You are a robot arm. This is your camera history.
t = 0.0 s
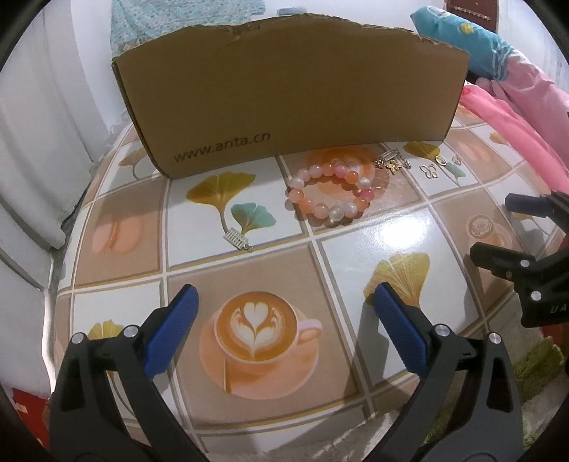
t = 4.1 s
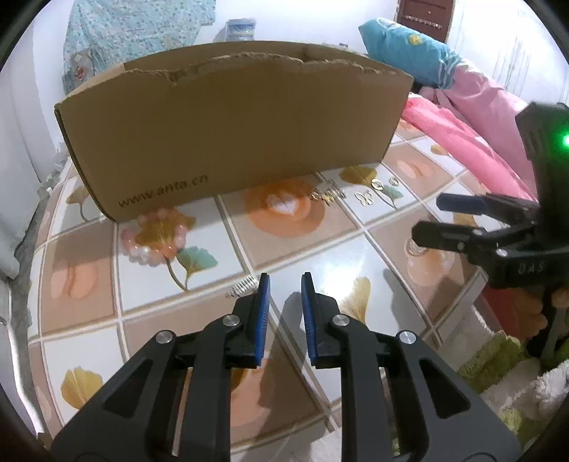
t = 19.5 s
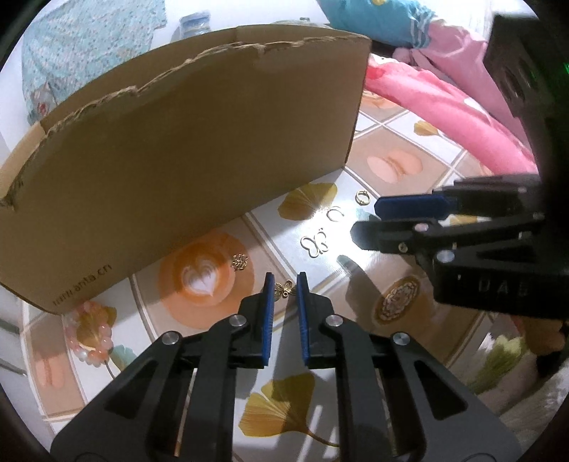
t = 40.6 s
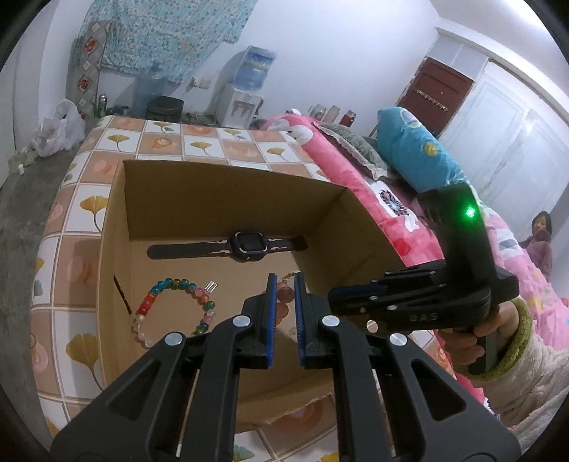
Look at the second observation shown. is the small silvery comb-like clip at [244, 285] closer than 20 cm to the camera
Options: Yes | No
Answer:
Yes
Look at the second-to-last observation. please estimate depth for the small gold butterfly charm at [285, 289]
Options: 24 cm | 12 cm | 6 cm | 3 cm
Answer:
12 cm
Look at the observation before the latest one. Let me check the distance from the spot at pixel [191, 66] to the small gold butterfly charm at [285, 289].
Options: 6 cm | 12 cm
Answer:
12 cm
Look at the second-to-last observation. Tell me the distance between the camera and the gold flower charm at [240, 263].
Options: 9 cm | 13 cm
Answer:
13 cm
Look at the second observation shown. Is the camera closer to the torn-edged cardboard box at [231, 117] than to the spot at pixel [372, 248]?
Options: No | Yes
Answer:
Yes
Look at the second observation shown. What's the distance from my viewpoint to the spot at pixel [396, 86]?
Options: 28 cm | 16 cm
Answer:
16 cm
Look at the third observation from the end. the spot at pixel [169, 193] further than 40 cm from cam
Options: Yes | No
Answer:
No
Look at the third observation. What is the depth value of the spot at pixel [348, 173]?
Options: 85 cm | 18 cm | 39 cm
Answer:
18 cm
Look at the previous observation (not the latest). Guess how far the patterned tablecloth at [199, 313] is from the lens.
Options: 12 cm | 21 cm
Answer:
12 cm
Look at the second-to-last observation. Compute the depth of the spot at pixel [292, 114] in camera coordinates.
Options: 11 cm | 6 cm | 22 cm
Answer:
11 cm
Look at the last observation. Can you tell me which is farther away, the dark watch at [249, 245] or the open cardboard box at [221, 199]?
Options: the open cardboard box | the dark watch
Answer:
the dark watch
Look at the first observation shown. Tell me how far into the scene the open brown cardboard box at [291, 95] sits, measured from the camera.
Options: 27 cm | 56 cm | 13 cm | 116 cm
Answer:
13 cm
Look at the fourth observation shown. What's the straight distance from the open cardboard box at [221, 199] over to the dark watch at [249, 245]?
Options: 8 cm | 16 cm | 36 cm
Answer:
8 cm
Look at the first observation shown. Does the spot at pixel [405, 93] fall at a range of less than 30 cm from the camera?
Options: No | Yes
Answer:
Yes
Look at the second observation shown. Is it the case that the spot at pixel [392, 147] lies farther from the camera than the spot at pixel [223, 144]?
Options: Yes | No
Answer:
Yes
